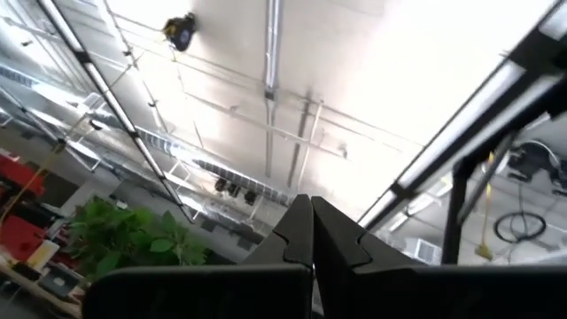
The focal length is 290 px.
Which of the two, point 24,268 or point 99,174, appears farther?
point 99,174

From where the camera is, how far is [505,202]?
7.723 ft

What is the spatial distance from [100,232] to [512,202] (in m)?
2.907

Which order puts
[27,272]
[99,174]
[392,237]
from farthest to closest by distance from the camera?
[99,174] > [392,237] > [27,272]

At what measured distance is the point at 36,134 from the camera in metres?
5.119

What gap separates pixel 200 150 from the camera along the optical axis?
13.725ft

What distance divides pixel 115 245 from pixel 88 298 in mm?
508

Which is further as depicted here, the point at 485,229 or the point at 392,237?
the point at 392,237

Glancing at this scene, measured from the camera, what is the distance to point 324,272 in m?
0.083

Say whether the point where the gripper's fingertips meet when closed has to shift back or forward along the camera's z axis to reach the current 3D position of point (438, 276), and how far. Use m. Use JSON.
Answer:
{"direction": "back", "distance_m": 0.075}

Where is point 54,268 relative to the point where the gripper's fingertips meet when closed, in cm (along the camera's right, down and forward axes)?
(-155.6, 69.1, 178.9)

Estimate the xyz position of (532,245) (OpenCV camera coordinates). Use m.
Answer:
(2.066, 0.695, 2.375)

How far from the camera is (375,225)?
264.3 cm

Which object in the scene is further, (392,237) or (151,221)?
(392,237)

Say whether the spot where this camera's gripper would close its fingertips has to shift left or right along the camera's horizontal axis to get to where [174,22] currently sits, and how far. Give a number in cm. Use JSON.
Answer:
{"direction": "left", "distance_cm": 85.5}

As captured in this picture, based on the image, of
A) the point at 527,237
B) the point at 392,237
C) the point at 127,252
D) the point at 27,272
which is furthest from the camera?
the point at 392,237

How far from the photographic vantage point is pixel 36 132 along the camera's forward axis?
201.52 inches

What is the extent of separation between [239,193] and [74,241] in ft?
14.319

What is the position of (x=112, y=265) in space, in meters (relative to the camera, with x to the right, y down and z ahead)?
(-0.265, 0.158, 0.434)

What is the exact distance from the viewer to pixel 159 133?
13.372ft

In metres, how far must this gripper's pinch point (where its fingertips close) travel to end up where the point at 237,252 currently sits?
5.191

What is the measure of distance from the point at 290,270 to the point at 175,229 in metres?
0.517

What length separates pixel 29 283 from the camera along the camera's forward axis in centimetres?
182.9

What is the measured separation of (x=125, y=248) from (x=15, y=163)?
9.326 feet

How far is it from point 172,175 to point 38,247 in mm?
2750

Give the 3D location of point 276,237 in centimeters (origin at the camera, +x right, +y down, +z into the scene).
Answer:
(-0.2, 1.9, 7.1)

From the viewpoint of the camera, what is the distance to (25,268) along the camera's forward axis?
1.955 meters
